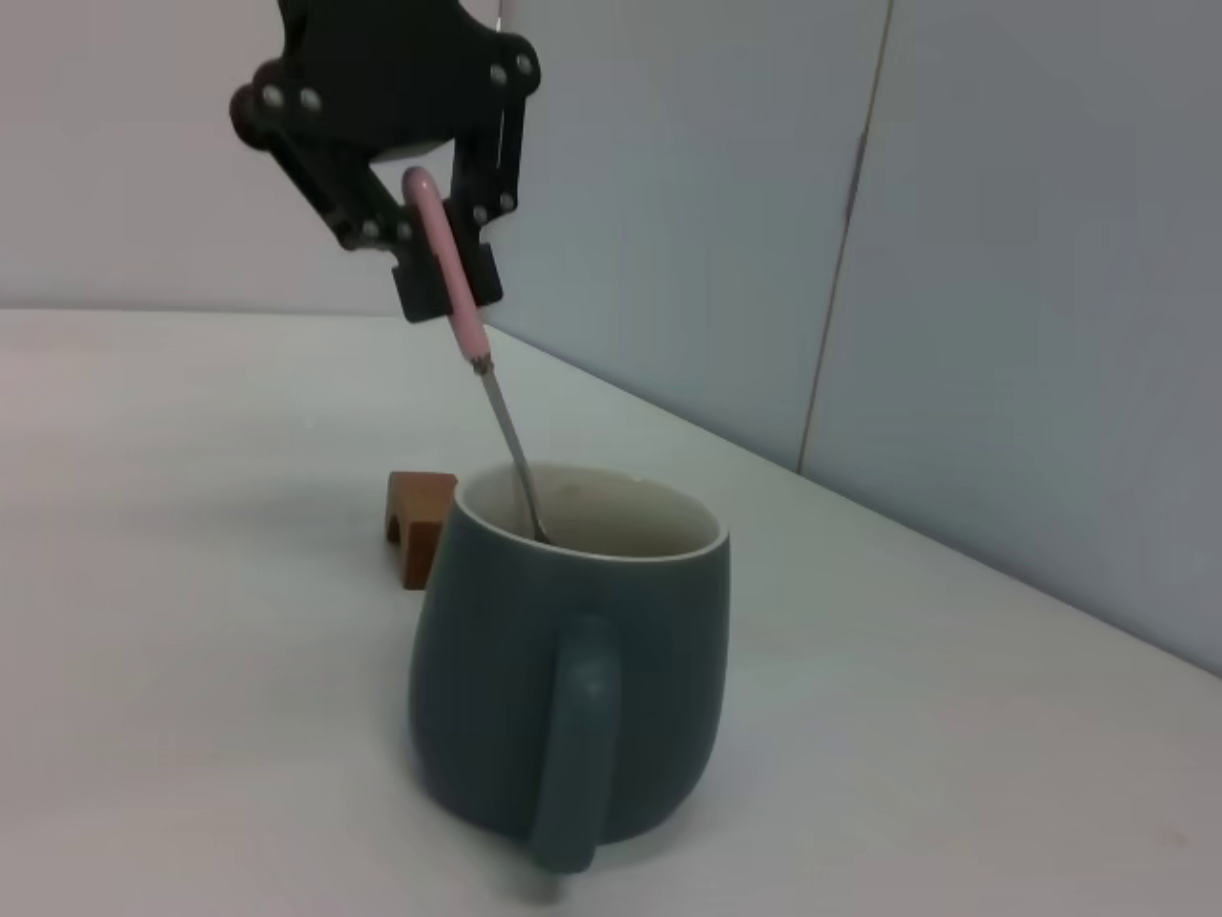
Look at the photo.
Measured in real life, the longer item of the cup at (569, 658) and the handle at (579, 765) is the cup.
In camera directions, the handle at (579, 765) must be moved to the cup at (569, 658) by 0.1 in left, 0.9 in up and 0.4 in forward.
